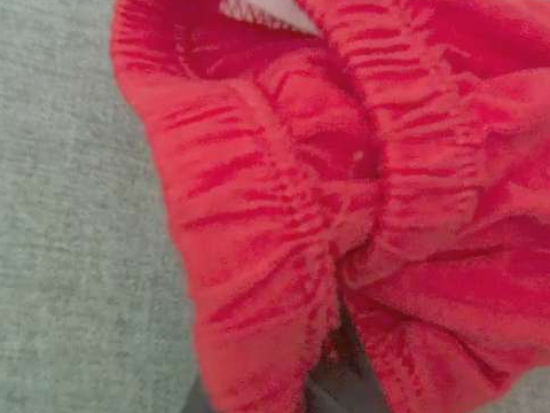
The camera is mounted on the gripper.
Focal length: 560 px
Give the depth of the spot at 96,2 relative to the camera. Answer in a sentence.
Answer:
Measured from the camera, the spot at 96,2 is 13.8 cm away.
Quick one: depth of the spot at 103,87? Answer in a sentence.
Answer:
The depth of the spot at 103,87 is 12.8 cm.
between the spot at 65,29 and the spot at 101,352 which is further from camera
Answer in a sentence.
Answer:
Comparing how far the spot at 65,29 and the spot at 101,352 are from the camera, the farther is the spot at 65,29.
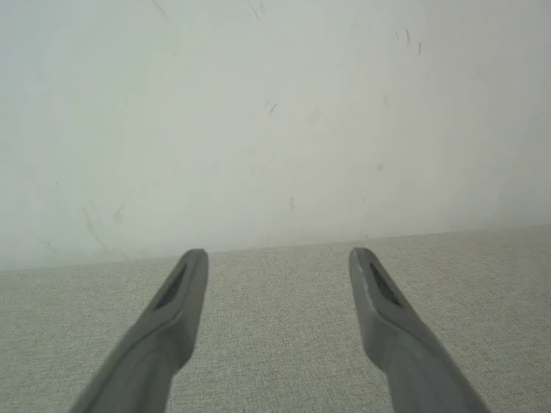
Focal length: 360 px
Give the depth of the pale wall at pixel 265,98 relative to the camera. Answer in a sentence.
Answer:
Measured from the camera, the pale wall at pixel 265,98 is 45.0 cm away.
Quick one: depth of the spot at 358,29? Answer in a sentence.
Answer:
The depth of the spot at 358,29 is 42.9 cm.
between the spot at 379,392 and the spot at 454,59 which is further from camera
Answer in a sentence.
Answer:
Comparing how far the spot at 379,392 and the spot at 454,59 are from the camera, the farther is the spot at 454,59.
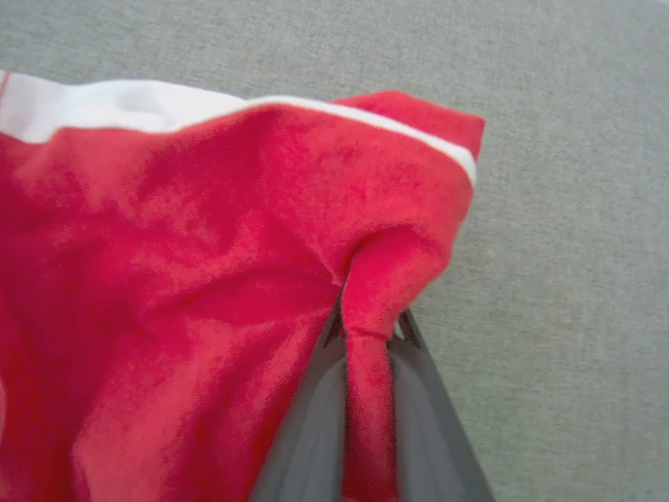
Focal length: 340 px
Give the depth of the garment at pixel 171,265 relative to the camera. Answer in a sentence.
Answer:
Measured from the camera, the garment at pixel 171,265 is 13.3 cm away.
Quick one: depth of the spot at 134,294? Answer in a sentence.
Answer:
The depth of the spot at 134,294 is 13.3 cm.
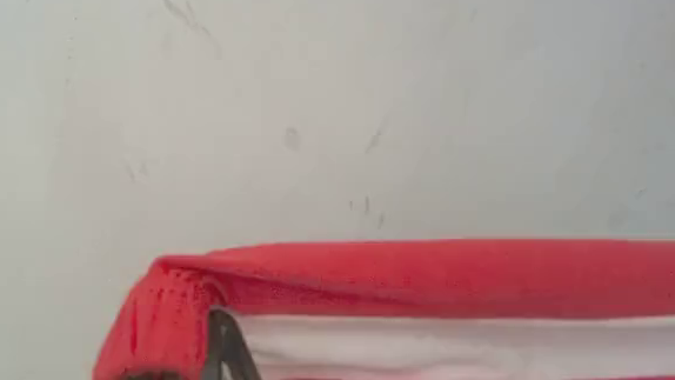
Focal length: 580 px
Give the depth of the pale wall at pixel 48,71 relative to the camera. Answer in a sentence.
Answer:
Measured from the camera, the pale wall at pixel 48,71 is 30.4 cm away.
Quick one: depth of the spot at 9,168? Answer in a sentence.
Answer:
The depth of the spot at 9,168 is 31.8 cm.
